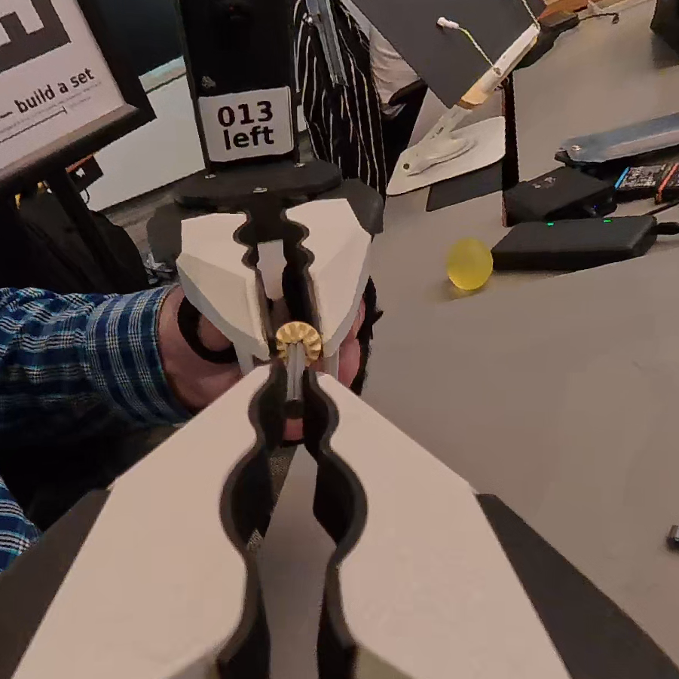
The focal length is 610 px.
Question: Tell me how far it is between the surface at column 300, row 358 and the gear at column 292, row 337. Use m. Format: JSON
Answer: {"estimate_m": 0.007}

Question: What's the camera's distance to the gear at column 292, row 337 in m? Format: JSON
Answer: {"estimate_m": 0.159}

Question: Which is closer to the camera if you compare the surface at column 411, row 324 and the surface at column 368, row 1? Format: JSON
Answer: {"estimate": "surface at column 411, row 324"}

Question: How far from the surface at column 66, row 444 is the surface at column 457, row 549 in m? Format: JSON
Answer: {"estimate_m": 0.362}

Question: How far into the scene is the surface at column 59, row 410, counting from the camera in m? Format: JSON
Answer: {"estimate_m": 0.358}

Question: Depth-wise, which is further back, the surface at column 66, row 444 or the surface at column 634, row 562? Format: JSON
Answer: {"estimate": "surface at column 66, row 444"}

